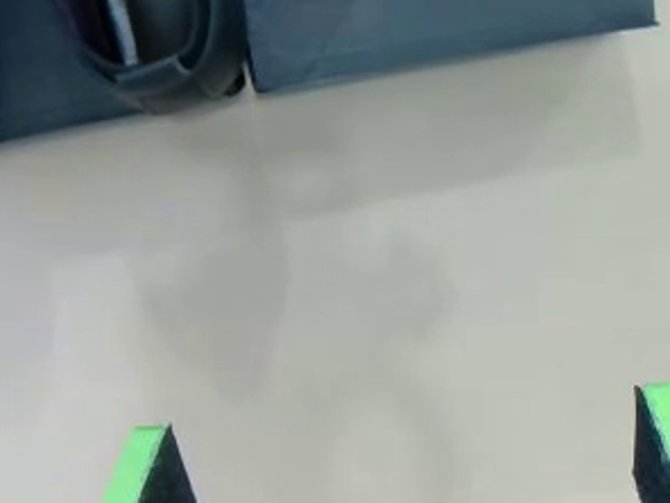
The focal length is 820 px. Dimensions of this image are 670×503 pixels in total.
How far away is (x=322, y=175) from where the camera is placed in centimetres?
46.0

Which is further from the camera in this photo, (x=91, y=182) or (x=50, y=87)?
(x=91, y=182)

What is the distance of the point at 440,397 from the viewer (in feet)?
1.532

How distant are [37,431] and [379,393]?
0.204 metres

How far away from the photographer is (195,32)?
29.7 centimetres

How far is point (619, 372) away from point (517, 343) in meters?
0.067

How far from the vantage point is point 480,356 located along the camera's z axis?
0.467m

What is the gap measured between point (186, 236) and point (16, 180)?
0.107 m

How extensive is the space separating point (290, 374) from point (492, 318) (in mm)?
119

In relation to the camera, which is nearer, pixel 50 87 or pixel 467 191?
pixel 50 87

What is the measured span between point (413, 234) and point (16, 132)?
0.730 feet

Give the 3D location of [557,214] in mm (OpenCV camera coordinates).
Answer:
(129, -21, 465)

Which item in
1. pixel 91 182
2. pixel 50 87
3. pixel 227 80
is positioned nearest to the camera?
pixel 227 80

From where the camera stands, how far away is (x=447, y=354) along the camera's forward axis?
1.530 feet

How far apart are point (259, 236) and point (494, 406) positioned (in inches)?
6.59

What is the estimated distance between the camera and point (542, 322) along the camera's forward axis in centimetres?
46.7

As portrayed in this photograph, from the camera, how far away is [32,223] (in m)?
0.456

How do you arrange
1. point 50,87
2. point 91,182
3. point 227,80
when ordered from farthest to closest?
point 91,182
point 50,87
point 227,80

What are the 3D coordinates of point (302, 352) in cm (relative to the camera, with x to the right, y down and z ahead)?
(-1.9, 5.7, 46.4)

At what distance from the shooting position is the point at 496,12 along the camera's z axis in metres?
0.393

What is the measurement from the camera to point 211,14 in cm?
30.1

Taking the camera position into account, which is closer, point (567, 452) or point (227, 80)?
point (227, 80)

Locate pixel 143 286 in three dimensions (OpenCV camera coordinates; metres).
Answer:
(-0.109, 0.021, 0.460)
